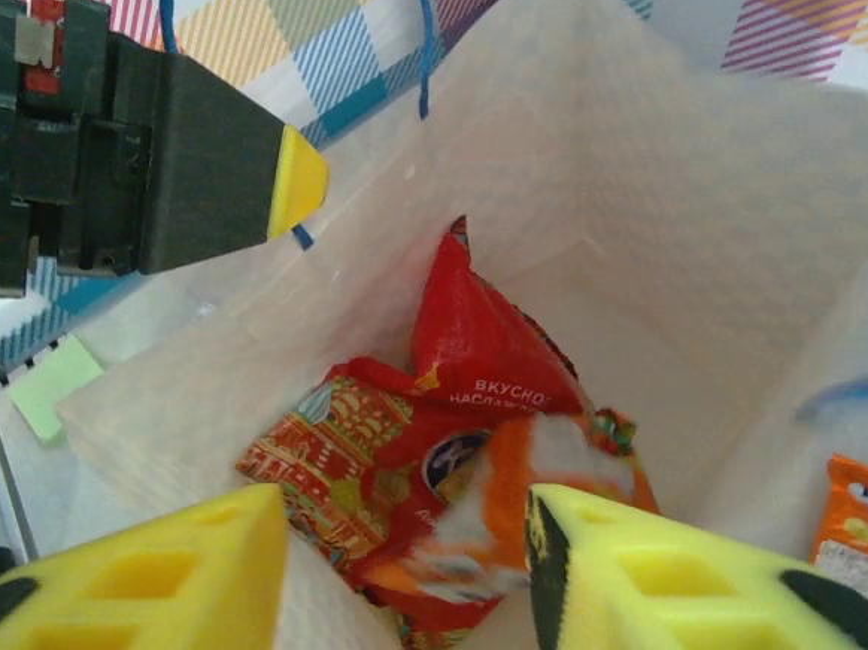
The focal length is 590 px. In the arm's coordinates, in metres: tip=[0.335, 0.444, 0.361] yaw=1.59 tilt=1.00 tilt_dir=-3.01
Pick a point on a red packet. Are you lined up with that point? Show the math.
Red packet: pixel (358, 456)
Going straight down, the gripper lands at: (493, 606)
Offset right in the picture ≈ -0.066 m
Offset up in the picture ≈ 0.072 m
Picture right, in the arm's axes = (cos(yaw), sin(yaw)) = (cos(1.59), sin(1.59)) = (-0.019, 1.000)
Picture up, in the arm's axes = (-sin(yaw), cos(yaw)) = (-1.000, -0.019)
Move = offset right · picture right + offset up · picture up = -0.066 · (-0.019, 1.000) + 0.072 · (-1.000, -0.019) = (-0.071, -0.067) m
Goal = tip + move = (0.335, 0.444) + (-0.071, -0.067) = (0.264, 0.377) m
Length of the move = √((-0.071)² + (-0.067)²) = 0.098 m
Lined up (within 0.02 m)? 0.098 ≥ 0.02, so no
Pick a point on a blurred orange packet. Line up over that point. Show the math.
Blurred orange packet: pixel (563, 474)
Going straight down, the gripper lands at: (493, 606)
Offset right in the picture ≈ 0.047 m
Offset up in the picture ≈ 0.060 m
Picture right, in the arm's axes = (cos(yaw), sin(yaw)) = (cos(1.59), sin(1.59)) = (-0.019, 1.000)
Picture up, in the arm's axes = (-sin(yaw), cos(yaw)) = (-1.000, -0.019)
Move = offset right · picture right + offset up · picture up = 0.047 · (-0.019, 1.000) + 0.060 · (-1.000, -0.019) = (-0.061, 0.046) m
Goal = tip + move = (0.335, 0.444) + (-0.061, 0.046) = (0.274, 0.490) m
Length of the move = √((-0.061)² + 0.046²) = 0.076 m
Lined up already (within 0.02 m)? 0.076 ≥ 0.02, so no
